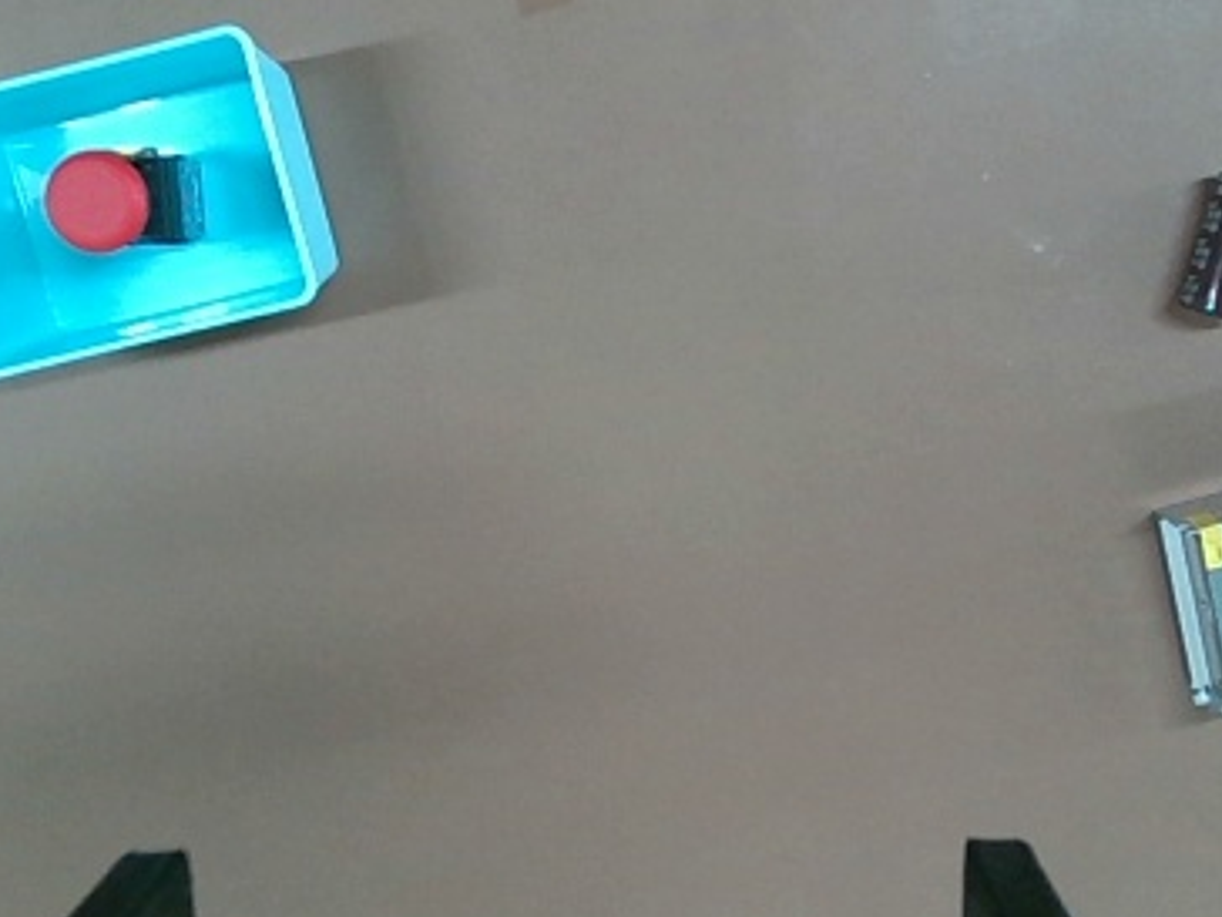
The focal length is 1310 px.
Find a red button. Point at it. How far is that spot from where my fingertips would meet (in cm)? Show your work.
Where the fingertips would meet: pixel (586, 876), depth ≈ 16.4 cm
Red button: pixel (95, 193), depth ≈ 48.4 cm
Forward = object depth - fingertip depth = 48.4 - 16.4 = 32.0 cm
Right of the fingertips ≈ -20.4 cm
Down from the fingertips ≈ -13.4 cm
Straight-line distance = sqrt(forward^2 + right^2 + down^2) = sqrt(32.0^2 + (-20.4)^2 + (-13.4)^2) = 40.2 cm
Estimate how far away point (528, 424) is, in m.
0.579
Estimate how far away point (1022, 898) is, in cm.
13.2
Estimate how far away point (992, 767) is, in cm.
60.6
